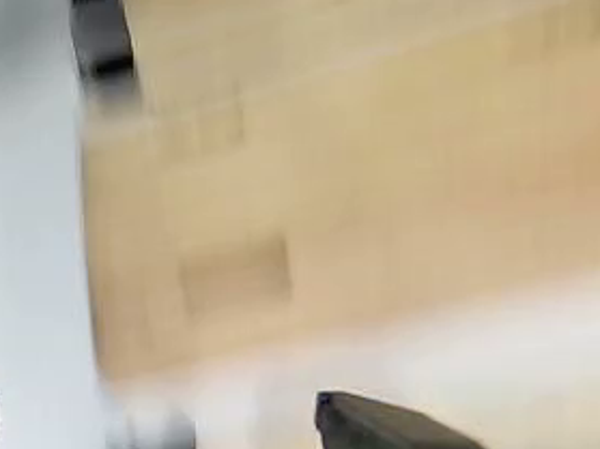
Which is nearer to the camera, would you say: point x=482, y=224 or point x=87, y=198?
=> Of point x=482, y=224 and point x=87, y=198, the shallower in depth is point x=482, y=224.
what is distance of point x=409, y=291 to the camera
(in inches)
=> Looking through the camera, point x=409, y=291 is about 8.2 inches away.
Checking: how far is point x=179, y=445 from my camera right now? (in inches)
=> From the look of it, point x=179, y=445 is 8.0 inches from the camera.
What's the range from the camera to point x=403, y=166? (in inches)
=> The estimated depth of point x=403, y=166 from the camera is 9.6 inches.
